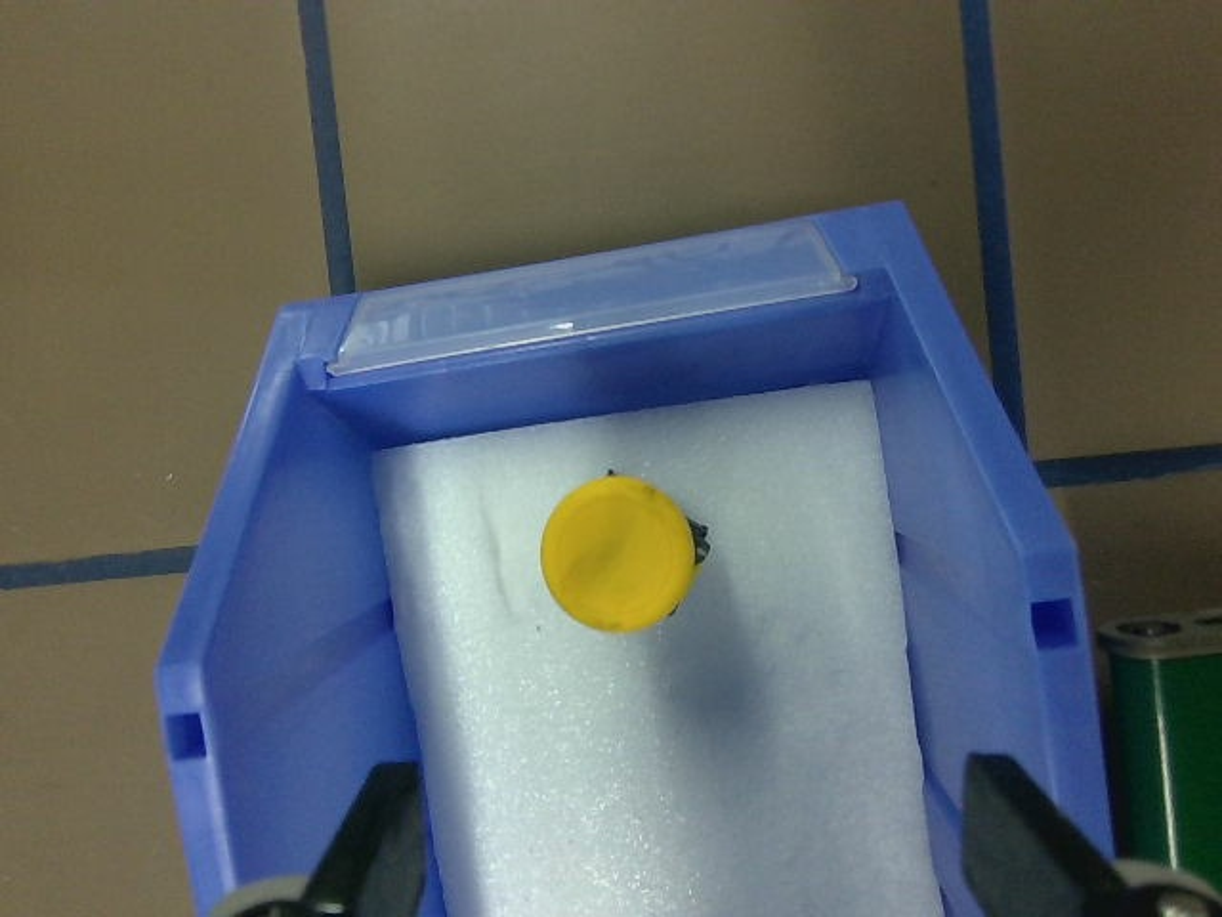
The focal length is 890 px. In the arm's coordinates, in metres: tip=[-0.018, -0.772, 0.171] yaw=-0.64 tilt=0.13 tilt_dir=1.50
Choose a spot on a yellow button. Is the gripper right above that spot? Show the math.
Yellow button: pixel (617, 554)
Where the gripper would land: (686, 631)
Offset right in the image ≈ -0.016 m
Offset up in the image ≈ 0.034 m
Image right, in the arm's axes = (cos(yaw), sin(yaw)) = (cos(-0.64), sin(-0.64)) = (0.802, -0.597)
Image up, in the arm's axes = (-sin(yaw), cos(yaw)) = (0.597, 0.802)
Move = offset right · image right + offset up · image up = -0.016 · (0.802, -0.597) + 0.034 · (0.597, 0.802) = (0.007, 0.037) m
Goal = tip + move = (-0.018, -0.772) + (0.007, 0.037) = (-0.011, -0.735) m
Length of the move = √(0.007² + 0.037²) = 0.038 m
Lined up (within 0.02 m)? 0.038 ≥ 0.02, so no
